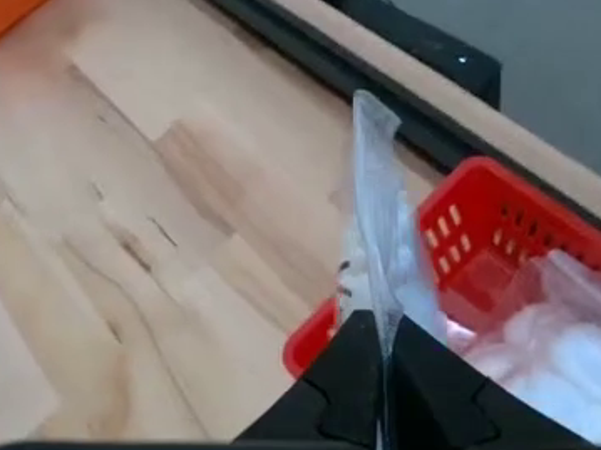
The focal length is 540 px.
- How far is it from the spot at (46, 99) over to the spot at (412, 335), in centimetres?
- approx. 38.7 centimeters
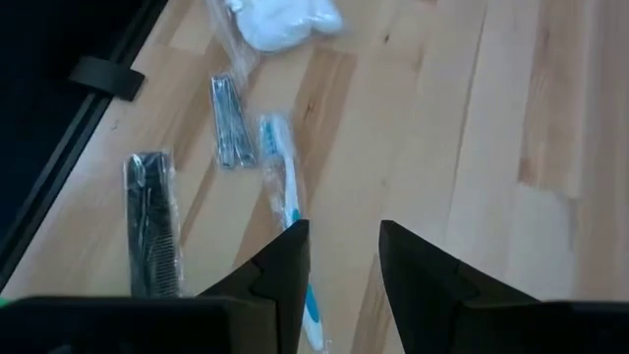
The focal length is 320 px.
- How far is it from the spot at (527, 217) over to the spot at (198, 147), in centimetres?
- approx. 24.5 centimeters
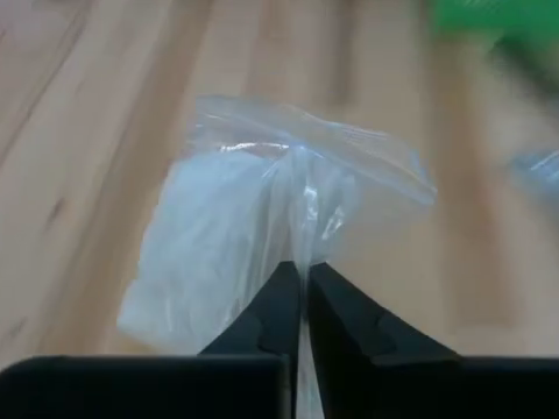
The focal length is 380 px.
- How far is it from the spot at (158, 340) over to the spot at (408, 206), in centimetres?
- approx. 16.2 centimeters
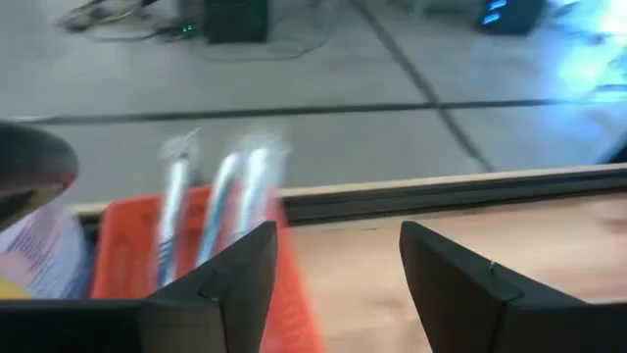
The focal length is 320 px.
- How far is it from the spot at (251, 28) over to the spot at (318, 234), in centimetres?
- approx. 267.9 centimeters
